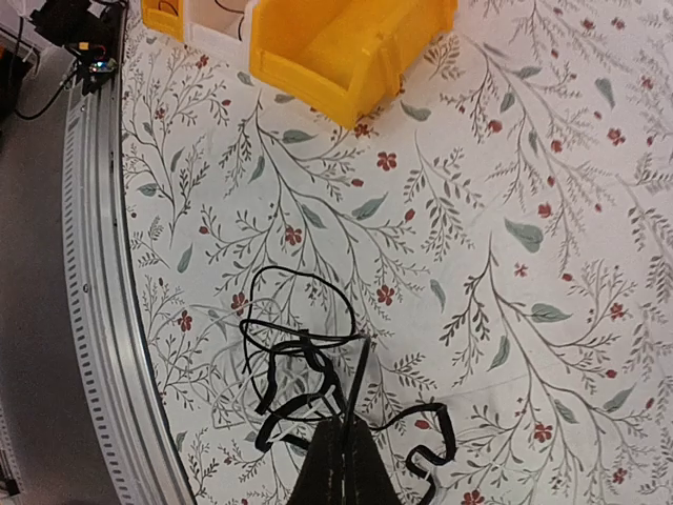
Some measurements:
1. closer to camera: the point at (386, 375) or the rail near (100, 263)?
The point at (386, 375)
2. What's the distance between the rail near (100, 263) and the point at (239, 129)?
22.3 cm
3. Which one's nearer, the point at (561, 58) or the point at (90, 21)?
The point at (561, 58)
4. The point at (364, 60) is less than 10 cm from camera, true? (Y/N)
N
5. Does the point at (253, 411) lie farther from the camera than the point at (239, 129)? (Y/N)
N
